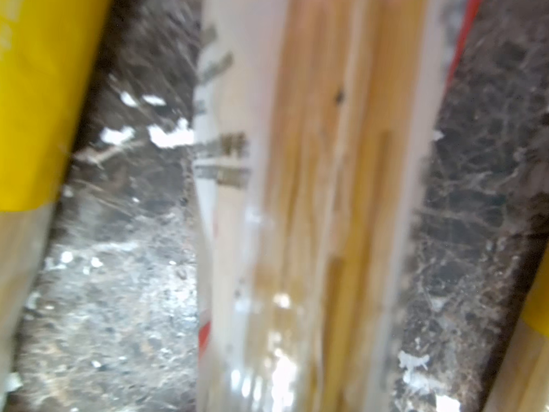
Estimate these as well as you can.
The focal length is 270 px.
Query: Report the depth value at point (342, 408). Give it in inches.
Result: 2.4 inches
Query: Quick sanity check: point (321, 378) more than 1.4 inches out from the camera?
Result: yes
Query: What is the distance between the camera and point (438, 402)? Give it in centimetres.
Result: 10.5 centimetres
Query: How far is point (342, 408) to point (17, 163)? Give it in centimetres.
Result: 10.4 centimetres
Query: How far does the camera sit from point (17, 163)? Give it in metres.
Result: 0.078 metres
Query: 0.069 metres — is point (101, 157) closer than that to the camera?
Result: no
